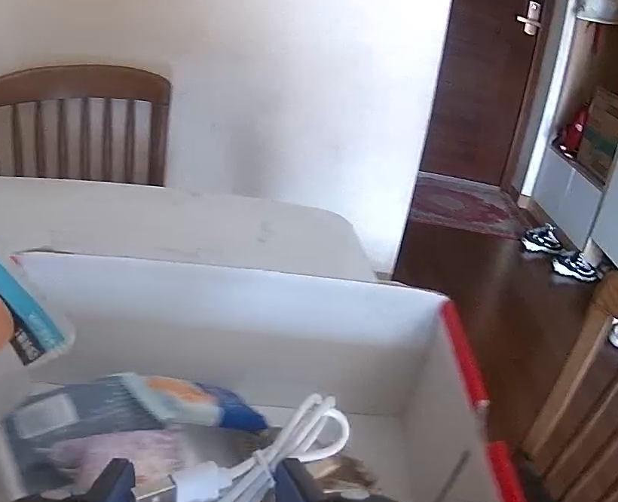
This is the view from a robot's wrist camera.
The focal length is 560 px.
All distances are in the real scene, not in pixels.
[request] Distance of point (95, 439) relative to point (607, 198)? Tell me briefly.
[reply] Looks like 249.0 cm.
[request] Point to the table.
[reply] (170, 217)
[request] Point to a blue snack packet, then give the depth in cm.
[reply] (145, 406), 29.3 cm
